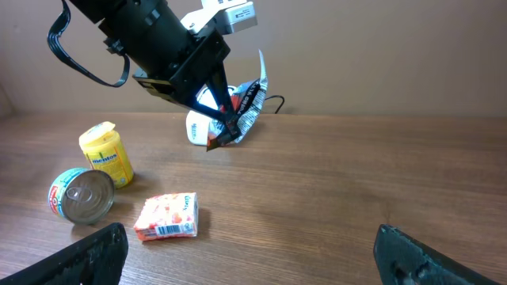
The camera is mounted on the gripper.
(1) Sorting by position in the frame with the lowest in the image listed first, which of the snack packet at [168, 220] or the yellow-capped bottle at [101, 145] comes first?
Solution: the snack packet
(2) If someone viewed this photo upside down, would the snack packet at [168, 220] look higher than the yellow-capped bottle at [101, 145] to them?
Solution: yes
